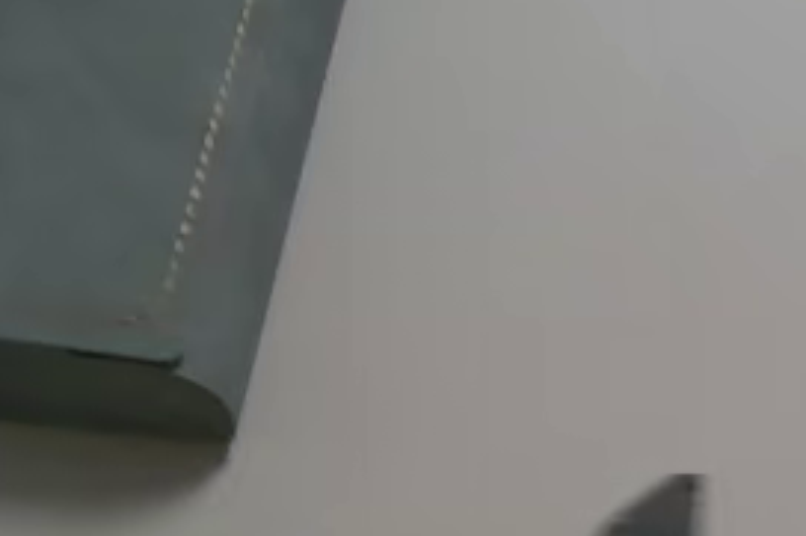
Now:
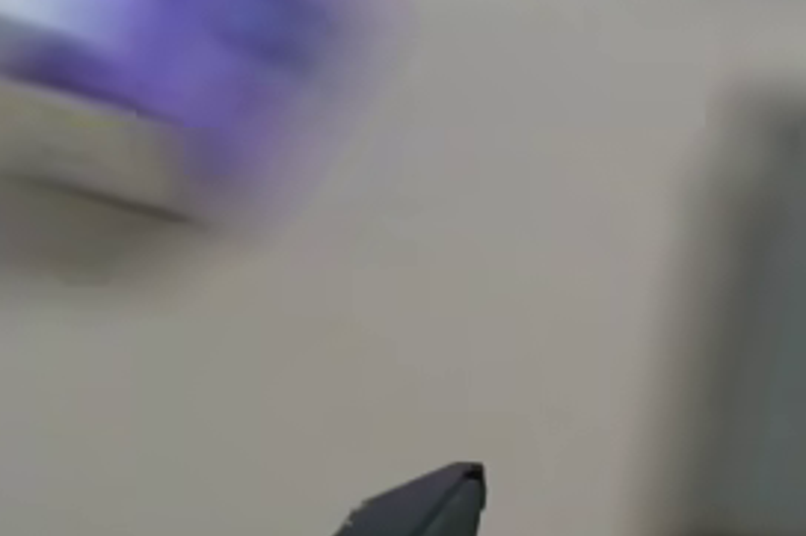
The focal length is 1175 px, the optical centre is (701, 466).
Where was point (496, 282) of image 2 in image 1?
out of view
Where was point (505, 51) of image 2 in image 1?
out of view
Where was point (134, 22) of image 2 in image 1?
out of view
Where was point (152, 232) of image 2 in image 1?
out of view
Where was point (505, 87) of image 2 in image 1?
out of view
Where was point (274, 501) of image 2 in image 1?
out of view
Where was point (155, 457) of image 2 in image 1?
out of view
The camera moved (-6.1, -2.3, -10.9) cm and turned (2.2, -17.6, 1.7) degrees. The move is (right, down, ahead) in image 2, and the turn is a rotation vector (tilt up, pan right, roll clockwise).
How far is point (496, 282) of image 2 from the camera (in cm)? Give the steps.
Same point in image 1: out of view, so can't triangulate
Depth ≈ 39.6 cm
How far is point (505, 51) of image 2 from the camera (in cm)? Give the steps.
Same point in image 1: out of view, so can't triangulate
Depth ≈ 44.7 cm
